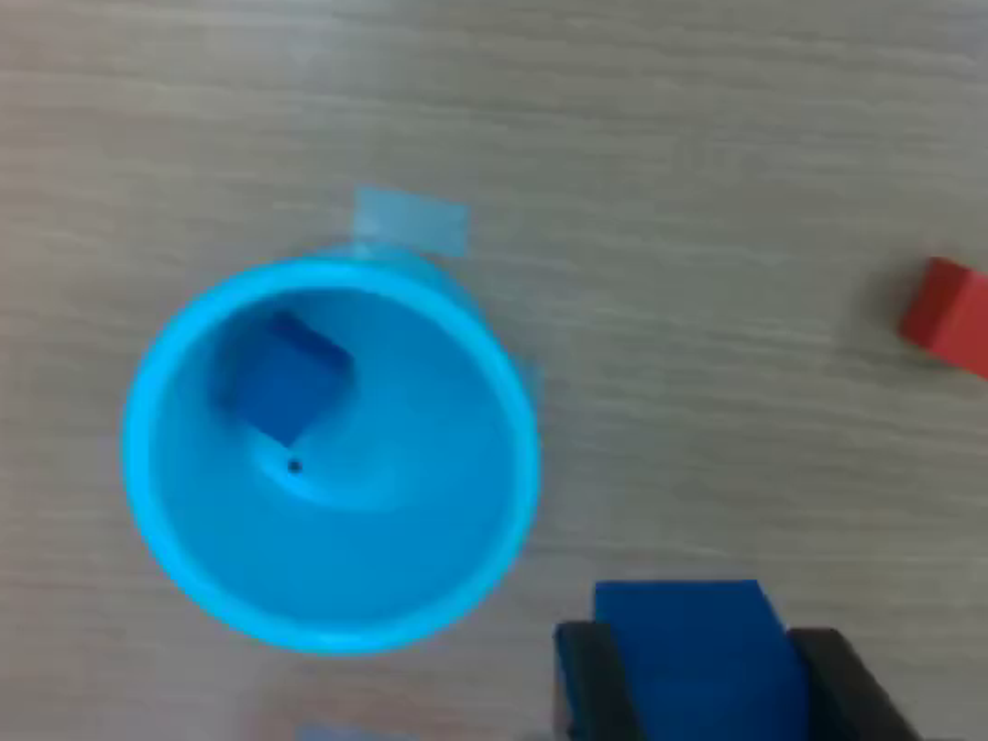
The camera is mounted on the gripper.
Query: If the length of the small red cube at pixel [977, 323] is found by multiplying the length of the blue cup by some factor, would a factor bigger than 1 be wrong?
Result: Yes.
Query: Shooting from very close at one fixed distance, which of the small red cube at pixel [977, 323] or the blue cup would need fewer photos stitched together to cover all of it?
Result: The small red cube.
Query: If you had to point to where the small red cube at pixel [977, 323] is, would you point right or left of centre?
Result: Right.
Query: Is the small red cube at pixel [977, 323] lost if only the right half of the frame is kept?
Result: No.
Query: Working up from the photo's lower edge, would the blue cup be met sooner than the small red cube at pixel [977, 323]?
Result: Yes.
